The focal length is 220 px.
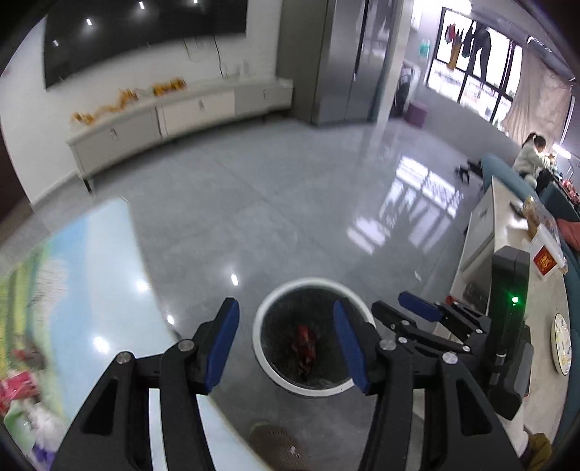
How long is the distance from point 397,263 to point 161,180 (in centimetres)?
131.6

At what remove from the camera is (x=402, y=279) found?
32.63 inches

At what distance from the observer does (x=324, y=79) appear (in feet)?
4.66

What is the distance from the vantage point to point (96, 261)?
0.23m

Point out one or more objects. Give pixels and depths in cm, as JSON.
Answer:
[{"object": "round white-rimmed trash bin", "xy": [262, 349], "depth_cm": 37.9}]

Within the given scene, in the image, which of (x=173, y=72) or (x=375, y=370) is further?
(x=173, y=72)

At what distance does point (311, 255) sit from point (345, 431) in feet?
2.13

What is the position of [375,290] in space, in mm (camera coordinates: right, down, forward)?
(335, 174, 788)

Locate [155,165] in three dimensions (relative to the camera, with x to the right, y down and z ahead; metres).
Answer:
(-0.868, -0.517, 1.216)

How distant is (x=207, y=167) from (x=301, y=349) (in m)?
1.13

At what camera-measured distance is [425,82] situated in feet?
7.46

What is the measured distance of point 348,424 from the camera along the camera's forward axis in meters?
0.47

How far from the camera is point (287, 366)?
1.835 ft

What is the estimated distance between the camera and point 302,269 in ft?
2.69

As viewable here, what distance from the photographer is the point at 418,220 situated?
109.8 centimetres

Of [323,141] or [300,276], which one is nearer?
[300,276]

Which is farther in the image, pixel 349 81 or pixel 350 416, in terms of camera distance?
pixel 349 81

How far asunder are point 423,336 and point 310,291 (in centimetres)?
36.4
